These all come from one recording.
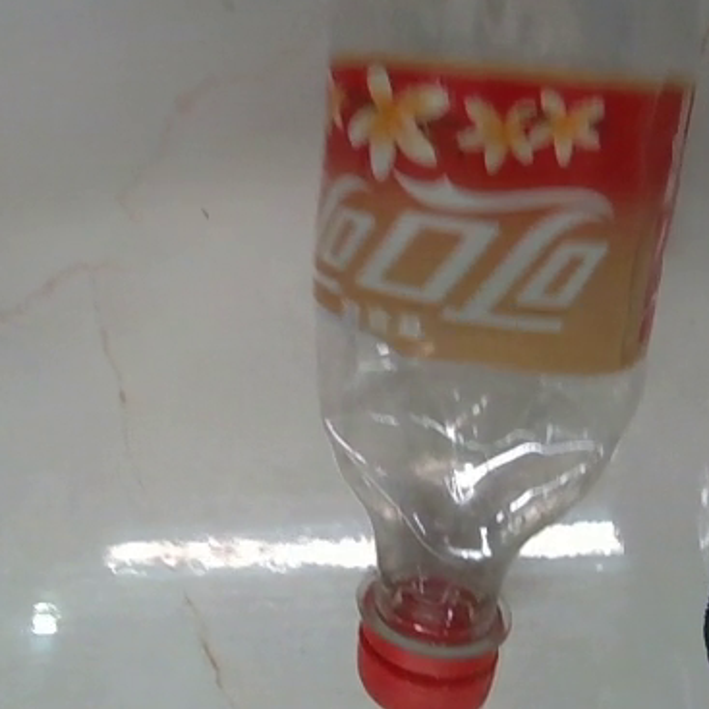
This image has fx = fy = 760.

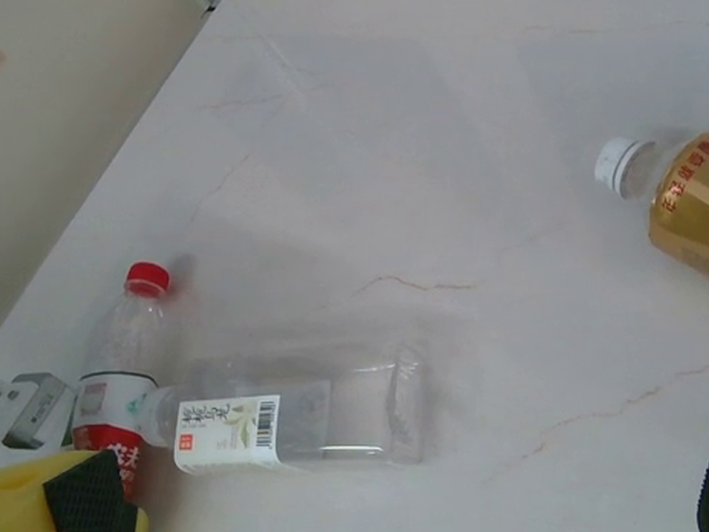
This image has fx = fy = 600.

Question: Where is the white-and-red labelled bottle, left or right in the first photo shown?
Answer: right

